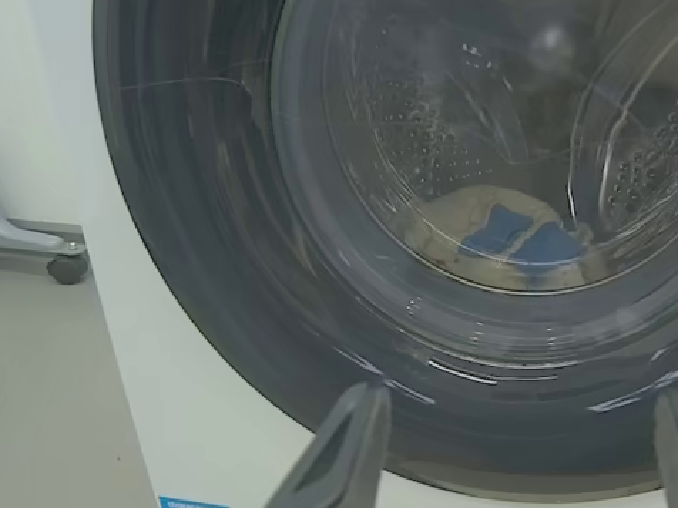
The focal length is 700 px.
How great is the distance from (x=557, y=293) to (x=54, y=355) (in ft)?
2.935

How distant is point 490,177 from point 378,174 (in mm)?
74

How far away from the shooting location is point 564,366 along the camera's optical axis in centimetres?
43.9

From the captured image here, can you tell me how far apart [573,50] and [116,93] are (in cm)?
25.3

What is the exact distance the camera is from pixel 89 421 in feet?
3.238

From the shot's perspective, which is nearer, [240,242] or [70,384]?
[240,242]

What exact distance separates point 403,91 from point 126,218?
0.665 feet

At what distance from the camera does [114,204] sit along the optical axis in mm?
505

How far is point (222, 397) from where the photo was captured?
55.5cm

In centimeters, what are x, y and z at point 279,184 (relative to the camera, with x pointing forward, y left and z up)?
(46.8, 3.4, 4.3)

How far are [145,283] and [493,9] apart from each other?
0.300 metres

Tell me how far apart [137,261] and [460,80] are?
252 mm

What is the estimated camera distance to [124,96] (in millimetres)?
417

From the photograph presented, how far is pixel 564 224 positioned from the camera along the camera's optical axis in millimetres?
447

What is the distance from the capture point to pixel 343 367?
47.0cm

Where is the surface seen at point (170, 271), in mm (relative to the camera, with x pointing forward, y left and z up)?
(468, 99, -12)

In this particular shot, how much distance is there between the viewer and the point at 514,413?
439 mm

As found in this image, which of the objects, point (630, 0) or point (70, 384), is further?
point (70, 384)

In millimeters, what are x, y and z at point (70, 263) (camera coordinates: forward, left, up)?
(1363, 451, -22)

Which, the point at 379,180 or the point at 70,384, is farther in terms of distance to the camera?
the point at 70,384

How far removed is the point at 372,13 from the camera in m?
0.422
